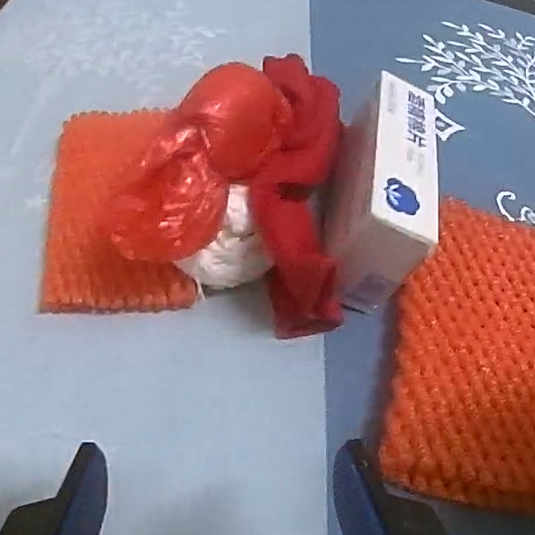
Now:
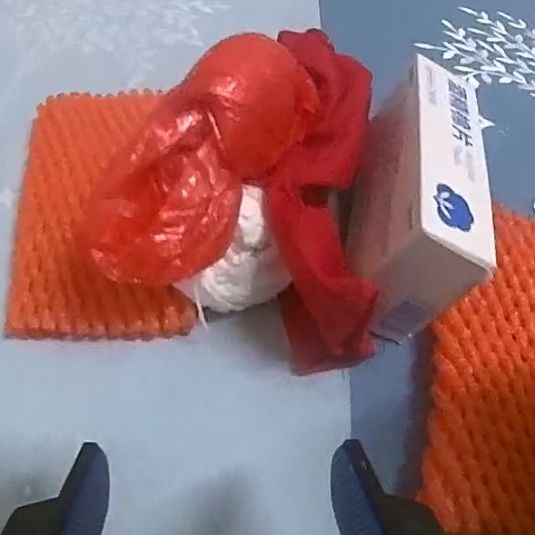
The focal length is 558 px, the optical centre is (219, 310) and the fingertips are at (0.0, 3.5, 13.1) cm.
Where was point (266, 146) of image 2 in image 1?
[247, 153]
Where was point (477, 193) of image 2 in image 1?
[425, 185]
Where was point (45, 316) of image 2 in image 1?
[74, 293]
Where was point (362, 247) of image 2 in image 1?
[333, 232]
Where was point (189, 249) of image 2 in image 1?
[187, 232]
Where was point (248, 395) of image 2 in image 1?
[238, 360]
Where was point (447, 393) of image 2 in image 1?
[407, 355]
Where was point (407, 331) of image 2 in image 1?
[372, 302]
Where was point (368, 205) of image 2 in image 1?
[340, 198]
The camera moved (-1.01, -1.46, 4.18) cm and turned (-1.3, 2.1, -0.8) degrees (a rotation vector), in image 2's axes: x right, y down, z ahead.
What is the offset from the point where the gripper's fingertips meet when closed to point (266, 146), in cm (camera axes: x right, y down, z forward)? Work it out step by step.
Match in image 1: (247, 153)
Lens distortion: small
Without the rotation = (247, 153) rotated by (1.3, -2.1, 0.8) degrees = (229, 140)
Parallax in x = 229 - 266 = -37 px
Pixels from centre = 229 - 219 = 10 px
Depth = (focal length · move right - pixels from centre · move ahead) / parallax = (558 · (-1.01) - 10 · 4.18) / (-37) = (-563.58 - 41.8) / (-37) = -605.38 / (-37) = 16.4 cm
Right of the camera ≈ 1.4 cm
Down from the camera ≈ -5.0 cm
Offset = (right, down, depth) - fingertips = (1.4, -5.0, 16.4) - (0.0, 3.5, 13.1) = (1.4, -8.5, 3.3) cm
If I closed now, would that point be between the fingertips? no
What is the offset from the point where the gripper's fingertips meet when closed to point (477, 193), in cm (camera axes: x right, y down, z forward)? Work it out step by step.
Match in image 1: (425, 185)
Lens distortion: too large to triangulate
Estimated depth ≈ 17.0 cm
Right of the camera ≈ 8.7 cm
Down from the camera ≈ -3.9 cm
Offset = (right, down, depth) - fingertips = (8.7, -3.9, 17.0) - (0.0, 3.5, 13.1) = (8.7, -7.4, 3.9) cm
If I closed now, would that point be between the fingertips? no
